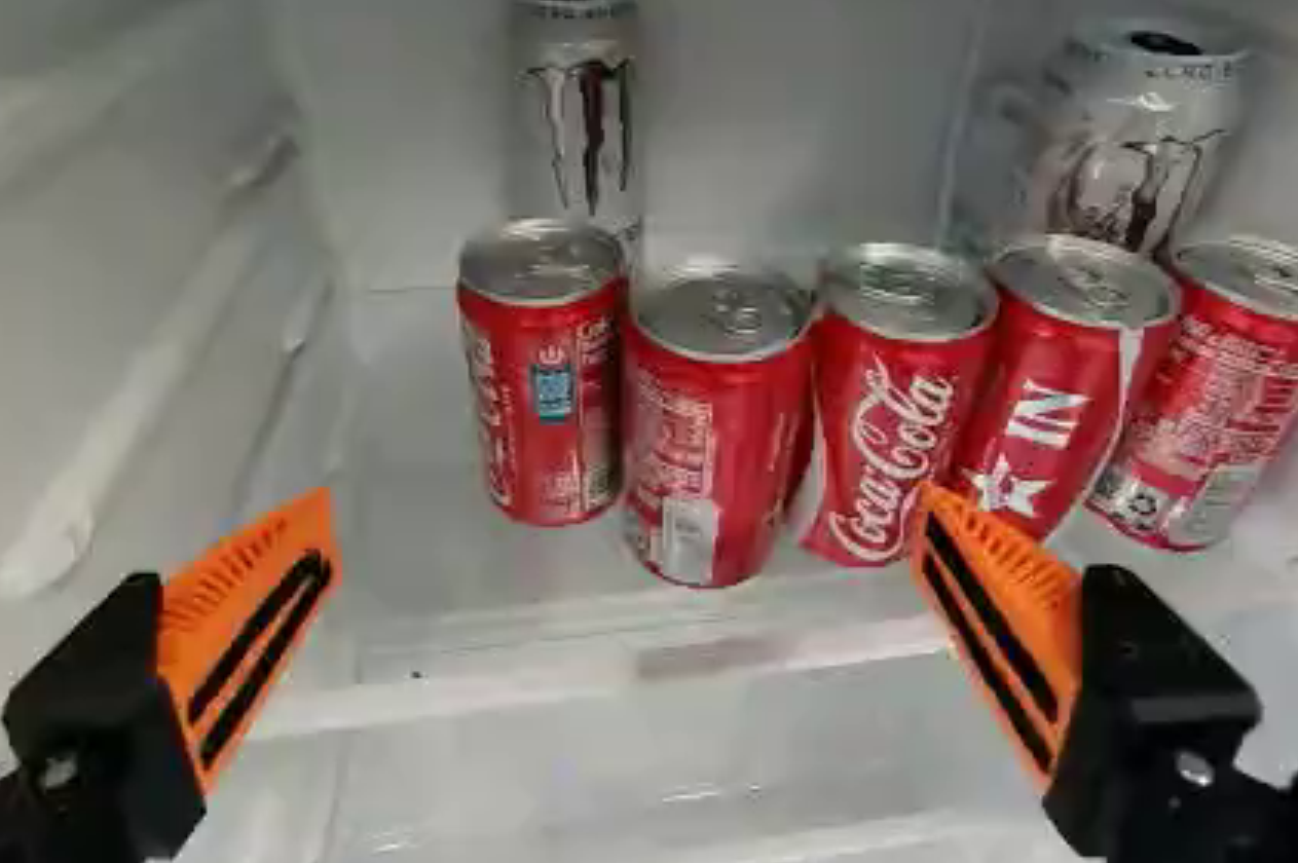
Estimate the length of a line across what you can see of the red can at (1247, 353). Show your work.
Actual span ≈ 10.8 cm
Endpoints: (1181, 549), (1284, 245)
Span in pixels = sqrt((1284 - 1181)^2 + (549 - 245)^2) = 321 px
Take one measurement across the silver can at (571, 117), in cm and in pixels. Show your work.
Actual span ≈ 5.8 cm
Endpoints: (513, 117), (636, 117)
Span in pixels = 636 - 513 = 123 px
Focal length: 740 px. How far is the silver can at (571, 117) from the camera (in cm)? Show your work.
Depth = focal length * actual span / span in pixels = 740 * 5.8 / 123 = 34.9 cm
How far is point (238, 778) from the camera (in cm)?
26.8
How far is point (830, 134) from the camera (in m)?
0.422
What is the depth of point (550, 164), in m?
0.353
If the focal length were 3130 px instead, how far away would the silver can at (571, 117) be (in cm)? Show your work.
Depth = focal length * actual span / span in pixels = 3130 * 5.8 / 123 = 147.6 cm
